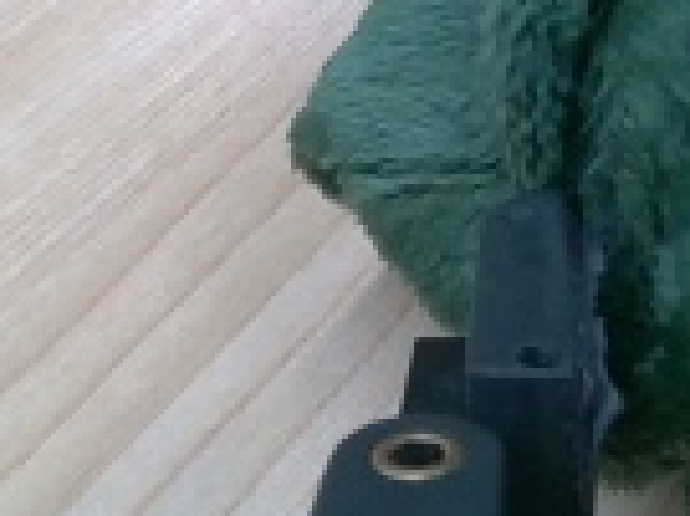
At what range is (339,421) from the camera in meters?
0.155

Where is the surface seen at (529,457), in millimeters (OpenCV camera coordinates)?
(13, 14, 76)

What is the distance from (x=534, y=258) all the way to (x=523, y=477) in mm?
20

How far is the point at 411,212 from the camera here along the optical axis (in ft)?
0.397

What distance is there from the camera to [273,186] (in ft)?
0.580

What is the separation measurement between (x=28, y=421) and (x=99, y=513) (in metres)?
0.019

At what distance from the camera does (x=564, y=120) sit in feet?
0.324

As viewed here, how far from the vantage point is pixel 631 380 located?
93mm

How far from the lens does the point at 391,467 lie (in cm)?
7.2

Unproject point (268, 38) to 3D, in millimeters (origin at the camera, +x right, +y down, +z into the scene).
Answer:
(-12, -37, 193)

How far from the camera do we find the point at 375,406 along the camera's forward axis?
0.506ft

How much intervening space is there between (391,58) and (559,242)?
46 mm

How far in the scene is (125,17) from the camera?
0.666ft

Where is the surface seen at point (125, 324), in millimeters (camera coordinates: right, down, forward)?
(-31, 10, 171)

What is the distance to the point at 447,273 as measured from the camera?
122 mm
